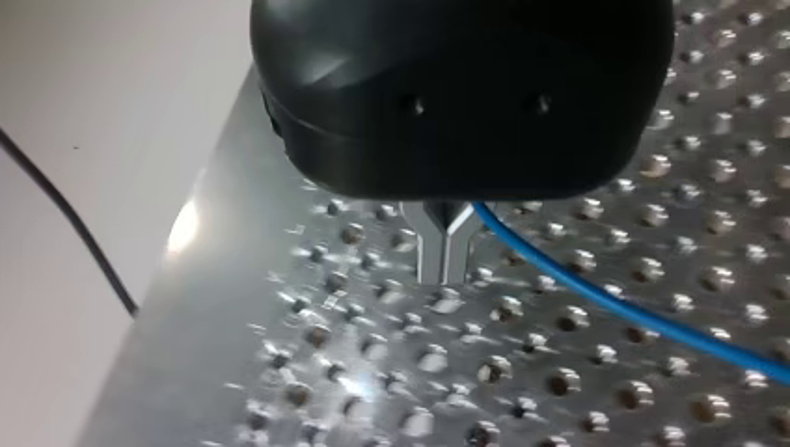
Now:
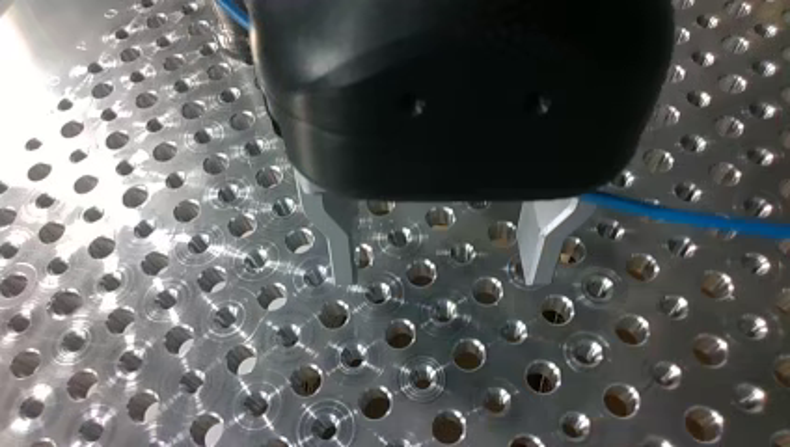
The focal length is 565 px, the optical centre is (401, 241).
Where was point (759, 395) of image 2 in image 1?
out of view
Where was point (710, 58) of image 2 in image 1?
out of view
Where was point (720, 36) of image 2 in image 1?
out of view
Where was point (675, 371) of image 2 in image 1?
out of view
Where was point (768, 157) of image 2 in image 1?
out of view
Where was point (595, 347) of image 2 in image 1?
out of view
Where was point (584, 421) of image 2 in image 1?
out of view
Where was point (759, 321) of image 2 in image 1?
out of view
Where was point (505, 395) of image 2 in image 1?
out of view
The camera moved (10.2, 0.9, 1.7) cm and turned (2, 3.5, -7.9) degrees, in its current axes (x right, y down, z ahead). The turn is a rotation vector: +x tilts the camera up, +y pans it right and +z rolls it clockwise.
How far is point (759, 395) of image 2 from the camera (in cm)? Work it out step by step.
In image 1: out of view, so can't triangulate
Depth by eye ≈ 14.4 cm
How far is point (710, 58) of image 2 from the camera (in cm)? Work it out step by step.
In image 1: out of view, so can't triangulate
Depth by eye ≈ 20.3 cm
